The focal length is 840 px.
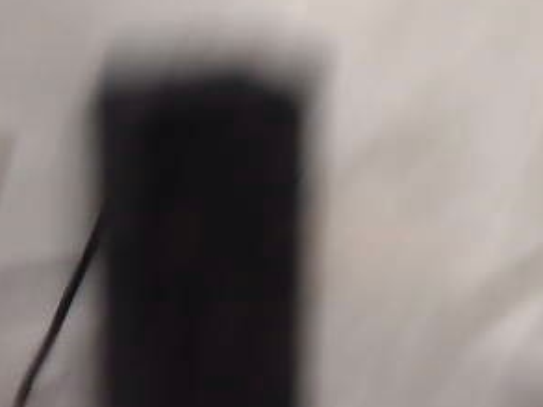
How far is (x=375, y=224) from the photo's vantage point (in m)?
0.285

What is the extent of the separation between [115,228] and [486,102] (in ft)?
0.446

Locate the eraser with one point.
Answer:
(202,304)

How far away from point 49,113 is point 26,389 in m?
0.076

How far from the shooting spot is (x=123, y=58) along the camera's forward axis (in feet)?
0.733

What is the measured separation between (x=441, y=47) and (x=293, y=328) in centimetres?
10.3

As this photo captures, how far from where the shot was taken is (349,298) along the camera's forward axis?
29.1 cm

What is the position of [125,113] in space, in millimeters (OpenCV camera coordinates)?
(-39, -24, 229)

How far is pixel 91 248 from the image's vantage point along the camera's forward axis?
0.237m

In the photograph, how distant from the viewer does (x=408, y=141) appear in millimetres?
278

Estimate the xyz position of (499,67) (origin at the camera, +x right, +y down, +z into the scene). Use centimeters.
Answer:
(8.0, -4.8, 28.7)

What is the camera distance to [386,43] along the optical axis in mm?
260

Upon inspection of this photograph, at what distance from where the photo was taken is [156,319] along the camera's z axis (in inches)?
9.80

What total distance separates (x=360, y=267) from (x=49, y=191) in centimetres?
11.1

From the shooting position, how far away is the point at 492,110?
0.293 meters

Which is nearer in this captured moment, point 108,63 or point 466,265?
point 108,63
